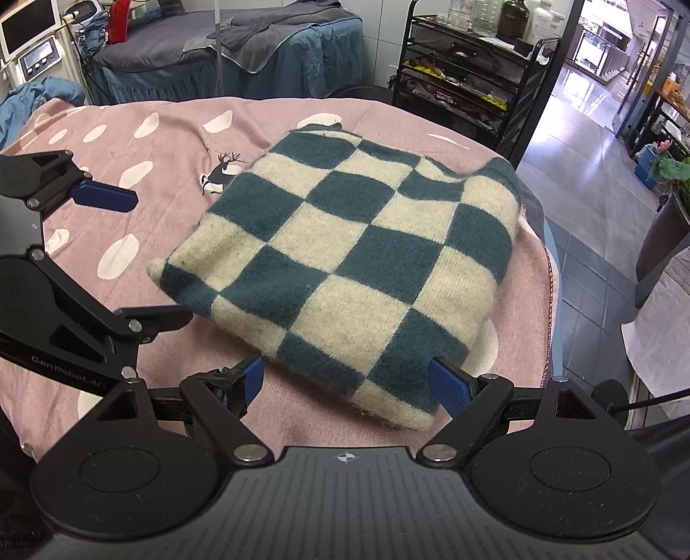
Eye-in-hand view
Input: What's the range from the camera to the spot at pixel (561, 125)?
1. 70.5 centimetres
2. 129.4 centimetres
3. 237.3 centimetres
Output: 3
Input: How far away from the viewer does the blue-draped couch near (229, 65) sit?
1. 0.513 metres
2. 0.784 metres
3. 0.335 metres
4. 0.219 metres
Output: 2
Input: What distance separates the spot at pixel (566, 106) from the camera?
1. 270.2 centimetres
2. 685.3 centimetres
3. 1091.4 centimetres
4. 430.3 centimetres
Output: 1
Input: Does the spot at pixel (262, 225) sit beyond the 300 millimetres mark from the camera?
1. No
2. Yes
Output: 1
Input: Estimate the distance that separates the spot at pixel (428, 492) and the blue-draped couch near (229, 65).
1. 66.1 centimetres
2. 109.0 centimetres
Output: 2
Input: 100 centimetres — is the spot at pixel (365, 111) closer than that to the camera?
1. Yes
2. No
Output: 1
